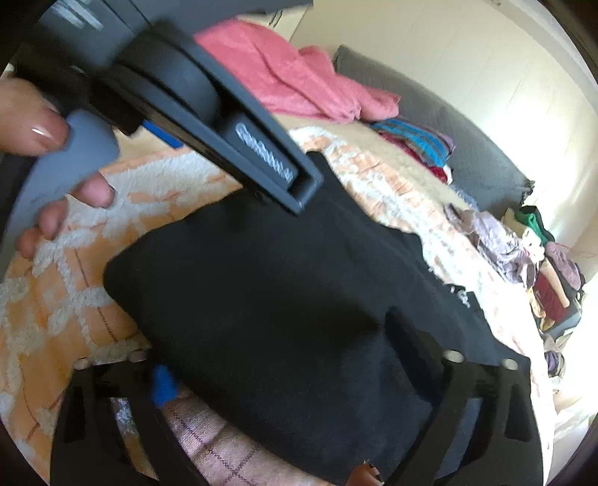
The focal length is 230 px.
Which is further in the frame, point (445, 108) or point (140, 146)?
point (445, 108)

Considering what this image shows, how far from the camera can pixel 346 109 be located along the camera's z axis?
2.919 ft

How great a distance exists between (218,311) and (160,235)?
0.050 metres

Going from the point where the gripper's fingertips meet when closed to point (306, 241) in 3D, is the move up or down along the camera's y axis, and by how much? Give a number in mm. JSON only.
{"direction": "up", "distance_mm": 39}

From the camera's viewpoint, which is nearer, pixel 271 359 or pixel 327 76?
pixel 271 359

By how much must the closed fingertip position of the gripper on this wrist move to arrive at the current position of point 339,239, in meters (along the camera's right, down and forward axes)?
(0.026, -0.040, 0.018)

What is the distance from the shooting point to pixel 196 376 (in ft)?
0.229

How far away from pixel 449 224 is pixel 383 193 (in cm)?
25.6

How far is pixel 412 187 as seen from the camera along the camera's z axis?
43.4 cm

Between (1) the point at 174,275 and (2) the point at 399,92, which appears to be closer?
(1) the point at 174,275

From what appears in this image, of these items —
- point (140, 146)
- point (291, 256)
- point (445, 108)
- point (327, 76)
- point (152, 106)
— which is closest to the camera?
point (152, 106)

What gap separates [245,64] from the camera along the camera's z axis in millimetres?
404

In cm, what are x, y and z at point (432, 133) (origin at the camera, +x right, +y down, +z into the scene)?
(95.9, -79.6, 128.1)

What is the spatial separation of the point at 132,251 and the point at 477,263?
0.593m

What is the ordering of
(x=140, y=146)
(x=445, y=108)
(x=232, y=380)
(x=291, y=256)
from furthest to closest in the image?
(x=445, y=108) > (x=140, y=146) > (x=291, y=256) > (x=232, y=380)

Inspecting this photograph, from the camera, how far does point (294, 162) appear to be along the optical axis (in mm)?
70

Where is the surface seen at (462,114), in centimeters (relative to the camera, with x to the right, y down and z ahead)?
(142.7, -113.7, 135.7)

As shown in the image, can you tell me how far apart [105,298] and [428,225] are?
0.458 metres

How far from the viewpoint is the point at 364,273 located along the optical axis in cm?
13.6

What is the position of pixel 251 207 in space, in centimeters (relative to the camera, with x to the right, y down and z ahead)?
(-2.7, -2.3, 13.4)

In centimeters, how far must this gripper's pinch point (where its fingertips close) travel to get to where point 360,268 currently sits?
4.4

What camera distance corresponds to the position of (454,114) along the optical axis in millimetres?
1344

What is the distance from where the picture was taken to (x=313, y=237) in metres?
0.137

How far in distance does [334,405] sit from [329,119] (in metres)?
0.941

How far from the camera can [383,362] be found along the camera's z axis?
3.95 inches

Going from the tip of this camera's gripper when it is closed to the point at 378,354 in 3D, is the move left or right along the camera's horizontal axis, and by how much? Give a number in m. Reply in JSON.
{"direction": "right", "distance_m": 0.040}

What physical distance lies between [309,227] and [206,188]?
0.319 ft
